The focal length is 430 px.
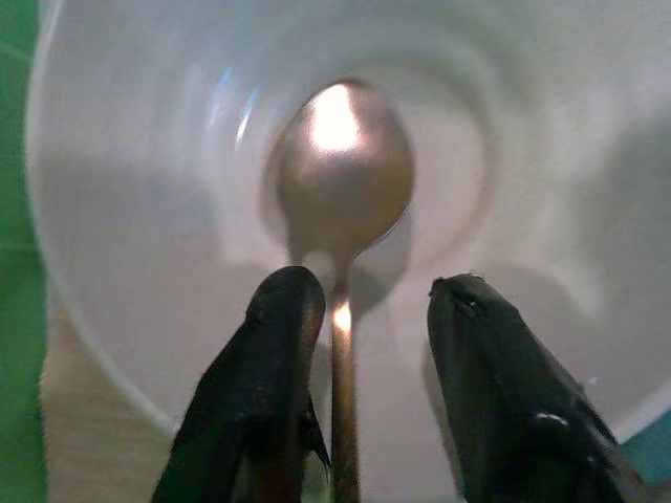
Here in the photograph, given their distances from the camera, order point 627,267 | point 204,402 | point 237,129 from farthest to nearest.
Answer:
point 237,129
point 627,267
point 204,402

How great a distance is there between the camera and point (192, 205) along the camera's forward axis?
14.3 centimetres

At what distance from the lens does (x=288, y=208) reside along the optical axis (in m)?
0.133

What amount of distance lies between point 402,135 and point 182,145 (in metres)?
0.073

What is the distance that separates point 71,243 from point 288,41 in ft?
0.301

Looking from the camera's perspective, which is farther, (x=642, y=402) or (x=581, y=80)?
(x=581, y=80)

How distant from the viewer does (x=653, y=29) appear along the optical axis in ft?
0.344

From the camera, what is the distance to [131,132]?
13.7 cm

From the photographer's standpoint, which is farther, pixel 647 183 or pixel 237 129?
pixel 237 129

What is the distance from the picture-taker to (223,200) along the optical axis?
146 millimetres

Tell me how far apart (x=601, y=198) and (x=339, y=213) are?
0.071 meters

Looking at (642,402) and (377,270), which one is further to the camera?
(377,270)

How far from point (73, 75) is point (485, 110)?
4.82 inches

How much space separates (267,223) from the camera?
14.2 centimetres

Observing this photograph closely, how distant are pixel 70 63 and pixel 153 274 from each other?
65 mm

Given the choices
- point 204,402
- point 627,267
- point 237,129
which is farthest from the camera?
point 237,129

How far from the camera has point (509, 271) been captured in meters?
0.123

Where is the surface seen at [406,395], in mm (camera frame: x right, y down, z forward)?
(18, 37, 110)

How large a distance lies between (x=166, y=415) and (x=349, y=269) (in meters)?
0.062

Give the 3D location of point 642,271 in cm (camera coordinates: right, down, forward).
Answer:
(7.1, 0.5, 10.0)

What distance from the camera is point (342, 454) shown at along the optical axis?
8.5cm

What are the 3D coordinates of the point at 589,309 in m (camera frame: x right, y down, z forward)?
(0.062, 0.014, 0.105)

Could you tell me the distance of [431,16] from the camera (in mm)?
128
